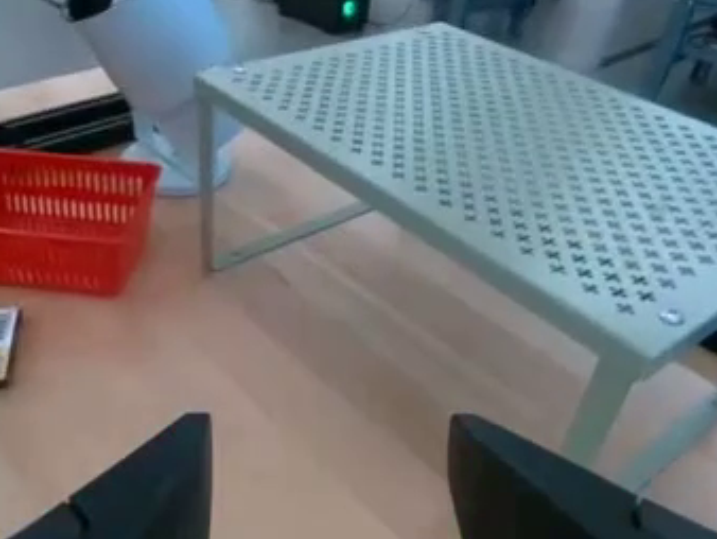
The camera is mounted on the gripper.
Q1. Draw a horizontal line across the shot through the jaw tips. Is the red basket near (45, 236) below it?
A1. nope

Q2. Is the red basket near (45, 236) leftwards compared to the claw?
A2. yep

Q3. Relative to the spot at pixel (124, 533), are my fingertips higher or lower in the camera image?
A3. higher

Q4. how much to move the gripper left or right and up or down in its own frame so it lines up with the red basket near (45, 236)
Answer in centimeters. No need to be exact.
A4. 17cm to the left, then 5cm down

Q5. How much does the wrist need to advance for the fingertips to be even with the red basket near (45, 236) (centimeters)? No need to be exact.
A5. 36cm

